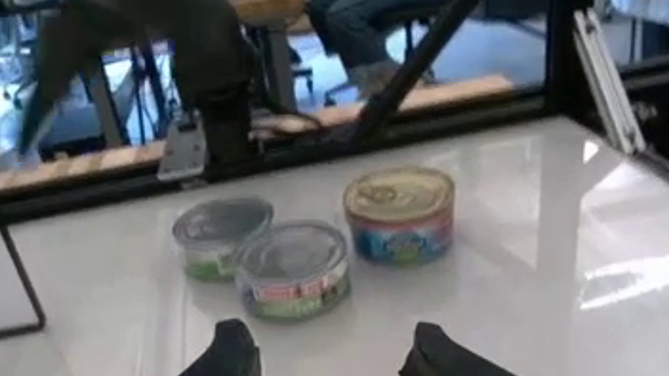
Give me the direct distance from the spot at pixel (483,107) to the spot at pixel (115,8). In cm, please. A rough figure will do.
54cm

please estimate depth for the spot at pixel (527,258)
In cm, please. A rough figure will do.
46cm

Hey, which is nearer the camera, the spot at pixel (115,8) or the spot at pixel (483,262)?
the spot at pixel (115,8)

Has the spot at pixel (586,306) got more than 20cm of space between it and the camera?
yes

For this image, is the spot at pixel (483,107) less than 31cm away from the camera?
no

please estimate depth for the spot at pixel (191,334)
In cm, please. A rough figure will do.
42cm

